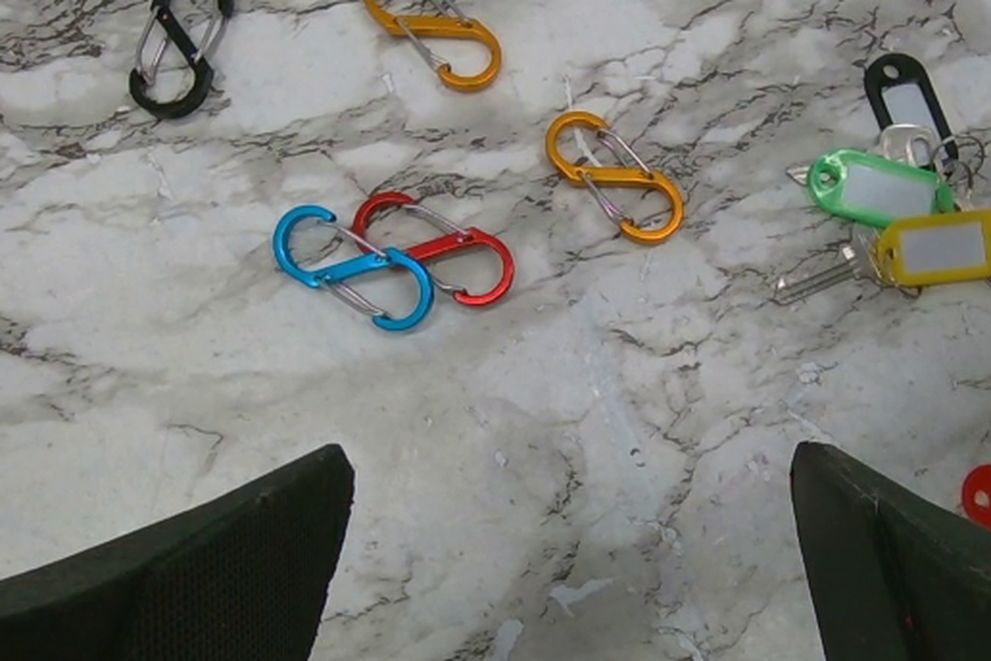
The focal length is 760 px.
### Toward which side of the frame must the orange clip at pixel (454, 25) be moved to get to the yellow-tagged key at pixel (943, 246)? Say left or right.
Right

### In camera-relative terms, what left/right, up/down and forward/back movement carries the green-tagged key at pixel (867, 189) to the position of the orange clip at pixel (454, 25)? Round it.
Left: 13 cm, up: 5 cm, back: 1 cm

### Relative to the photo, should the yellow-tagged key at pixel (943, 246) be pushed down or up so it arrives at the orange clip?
Up

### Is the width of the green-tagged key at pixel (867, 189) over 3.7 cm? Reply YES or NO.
NO

